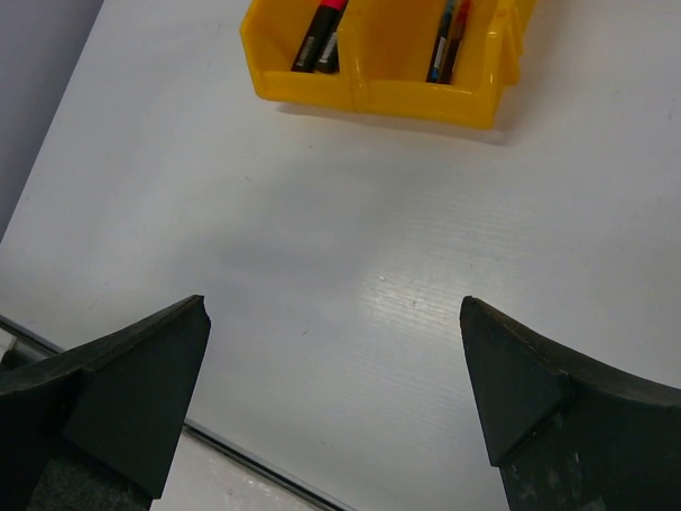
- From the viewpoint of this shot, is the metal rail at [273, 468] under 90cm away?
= yes
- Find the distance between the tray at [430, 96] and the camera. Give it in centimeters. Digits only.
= 33.5
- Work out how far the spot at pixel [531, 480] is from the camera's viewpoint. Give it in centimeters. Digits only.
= 9.1
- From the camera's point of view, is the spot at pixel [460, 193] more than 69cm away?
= no
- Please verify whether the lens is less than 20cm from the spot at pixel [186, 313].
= yes
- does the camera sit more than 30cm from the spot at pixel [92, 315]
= yes
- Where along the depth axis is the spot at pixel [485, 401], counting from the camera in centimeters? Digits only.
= 12.1
